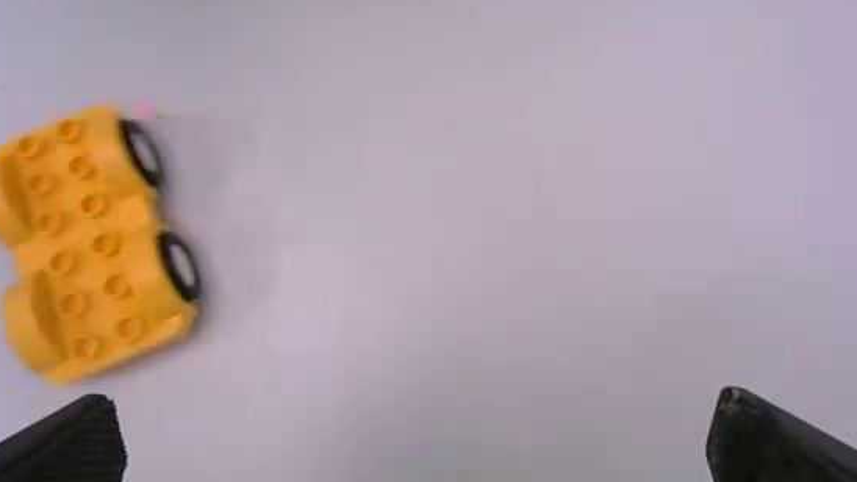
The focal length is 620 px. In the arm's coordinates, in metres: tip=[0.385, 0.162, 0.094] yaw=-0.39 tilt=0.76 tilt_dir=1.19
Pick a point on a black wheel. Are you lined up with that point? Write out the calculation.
Black wheel: pixel (175, 255)
Going straight down, the gripper lands at: (419, 408)
Offset right in the picture ~ -0.088 m
Offset up in the picture ~ 0.054 m
Picture right, in the arm's axes = (cos(yaw), sin(yaw)) = (cos(-0.39), sin(-0.39)) = (0.925, -0.380)
Picture up, in the arm's axes = (-sin(yaw), cos(yaw)) = (0.380, 0.925)
Move = offset right * picture right + offset up * picture up = -0.088 * (0.925, -0.380) + 0.054 * (0.380, 0.925) = (-0.061, 0.083) m
Goal = tip + move = (0.385, 0.162) + (-0.061, 0.083) = (0.324, 0.245) m
Length of the move = sqrt((-0.061)**2 + 0.083**2) = 0.103 m
Lined up (within 0.02 m)? 0.103 >= 0.02, so no
